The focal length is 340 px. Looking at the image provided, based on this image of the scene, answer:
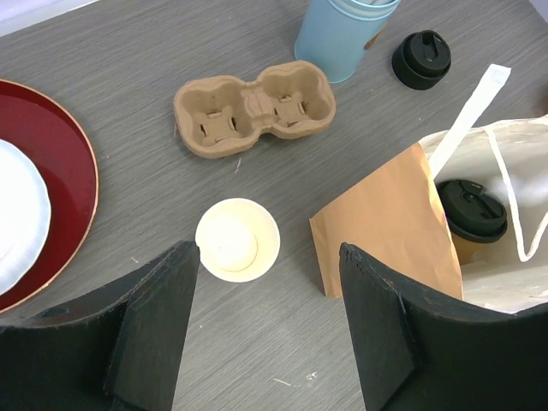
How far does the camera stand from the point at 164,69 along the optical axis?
19.42 inches

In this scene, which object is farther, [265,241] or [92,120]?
[92,120]

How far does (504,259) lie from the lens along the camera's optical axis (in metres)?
0.387

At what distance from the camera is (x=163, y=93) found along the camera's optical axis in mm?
484

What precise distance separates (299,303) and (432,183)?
0.282 m

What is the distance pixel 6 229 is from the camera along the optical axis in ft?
1.260

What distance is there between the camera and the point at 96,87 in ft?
1.541

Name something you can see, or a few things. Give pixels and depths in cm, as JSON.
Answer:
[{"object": "lidless cup", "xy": [236, 251], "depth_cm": 43.1}]

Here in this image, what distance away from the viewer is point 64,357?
5.5 cm

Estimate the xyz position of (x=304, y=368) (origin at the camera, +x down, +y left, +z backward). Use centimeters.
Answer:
(20.9, -3.8, -43.4)

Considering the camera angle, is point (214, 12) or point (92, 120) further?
point (214, 12)

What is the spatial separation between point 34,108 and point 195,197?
24.0 cm

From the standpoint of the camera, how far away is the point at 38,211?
381 millimetres

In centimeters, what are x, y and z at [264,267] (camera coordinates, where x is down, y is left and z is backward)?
(6.3, 1.1, -35.0)

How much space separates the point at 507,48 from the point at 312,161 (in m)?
0.454

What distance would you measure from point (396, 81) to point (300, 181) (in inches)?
9.78

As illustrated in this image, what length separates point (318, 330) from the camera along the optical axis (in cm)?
44.7

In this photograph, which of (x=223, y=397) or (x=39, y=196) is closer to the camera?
(x=39, y=196)
